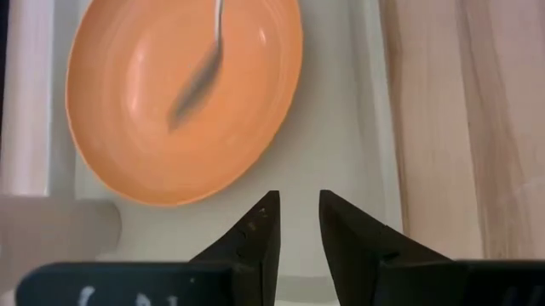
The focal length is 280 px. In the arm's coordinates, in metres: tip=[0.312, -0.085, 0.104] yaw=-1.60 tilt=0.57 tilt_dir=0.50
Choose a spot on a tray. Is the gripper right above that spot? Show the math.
Tray: pixel (329, 152)
Spot straight below the gripper: (332, 198)
Offset right in the picture: about -0.001 m
Offset up in the picture: about 0.037 m
Picture right, in the arm's axes = (cos(yaw), sin(yaw)) = (cos(-1.60), sin(-1.60)) = (-0.029, -1.000)
Picture up, in the arm's axes = (-sin(yaw), cos(yaw)) = (1.000, -0.029)
Move = offset right * picture right + offset up * picture up = -0.001 * (-0.029, -1.000) + 0.037 * (1.000, -0.029) = (0.037, 0.000) m
Target = tip + move = (0.312, -0.085) + (0.037, 0.000) = (0.349, -0.085) m
Length of the move = sqrt(0.037^2 + 0.000^2) = 0.037 m
Lined up (within 0.02 m)? 0.037 >= 0.02, so no
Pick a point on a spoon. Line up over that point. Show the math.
Spoon: pixel (196, 88)
Spot straight below the gripper: (332, 198)
Offset right in the picture: about -0.127 m
Offset up in the picture: about 0.105 m
Picture right, in the arm's axes = (cos(yaw), sin(yaw)) = (cos(-1.60), sin(-1.60)) = (-0.029, -1.000)
Picture up, in the arm's axes = (-sin(yaw), cos(yaw)) = (1.000, -0.029)
Move = offset right * picture right + offset up * picture up = -0.127 * (-0.029, -1.000) + 0.105 * (1.000, -0.029) = (0.109, 0.124) m
Target = tip + move = (0.312, -0.085) + (0.109, 0.124) = (0.421, 0.039) m
Length of the move = sqrt(0.109^2 + 0.124^2) = 0.165 m
Lined up before moving (within 0.02 m)? 0.165 >= 0.02, so no
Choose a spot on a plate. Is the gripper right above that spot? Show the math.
Plate: pixel (142, 42)
Spot straight below the gripper: (332, 198)
Offset right in the picture: about -0.192 m
Offset up in the picture: about 0.163 m
Picture right, in the arm's axes = (cos(yaw), sin(yaw)) = (cos(-1.60), sin(-1.60)) = (-0.029, -1.000)
Picture up, in the arm's axes = (-sin(yaw), cos(yaw)) = (1.000, -0.029)
Move = offset right * picture right + offset up * picture up = -0.192 * (-0.029, -1.000) + 0.163 * (1.000, -0.029) = (0.169, 0.187) m
Target = tip + move = (0.312, -0.085) + (0.169, 0.187) = (0.481, 0.102) m
Length of the move = sqrt(0.169^2 + 0.187^2) = 0.252 m
Lined up (within 0.02 m)? 0.252 >= 0.02, so no
